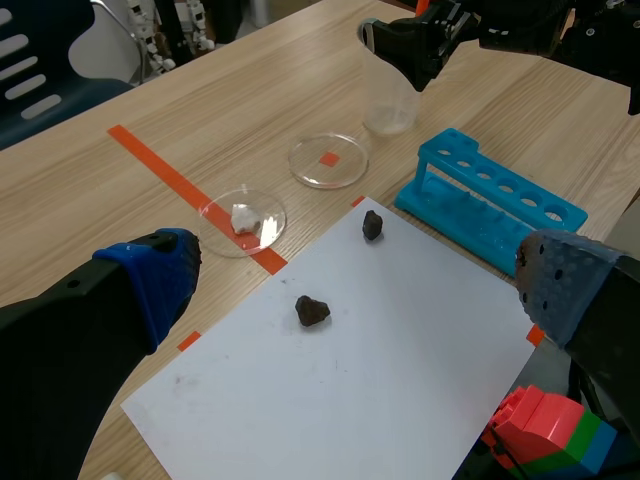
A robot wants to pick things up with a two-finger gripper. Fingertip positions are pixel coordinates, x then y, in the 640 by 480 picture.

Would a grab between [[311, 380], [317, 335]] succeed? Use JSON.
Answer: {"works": false, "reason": "misses"}

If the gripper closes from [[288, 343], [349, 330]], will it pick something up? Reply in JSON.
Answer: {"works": false, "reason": "misses"}

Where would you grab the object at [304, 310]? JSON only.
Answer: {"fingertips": [[307, 336], [317, 297]]}

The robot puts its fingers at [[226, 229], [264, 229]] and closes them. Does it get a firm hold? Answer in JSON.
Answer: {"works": true}

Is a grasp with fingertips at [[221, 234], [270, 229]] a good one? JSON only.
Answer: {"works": true}

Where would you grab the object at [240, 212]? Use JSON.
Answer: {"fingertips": [[223, 223], [269, 222]]}

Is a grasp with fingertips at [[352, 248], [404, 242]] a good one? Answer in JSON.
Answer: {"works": false, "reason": "slips"}

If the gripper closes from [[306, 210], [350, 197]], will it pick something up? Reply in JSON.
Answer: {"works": false, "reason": "misses"}

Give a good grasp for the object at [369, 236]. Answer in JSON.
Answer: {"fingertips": [[352, 227], [392, 232]]}

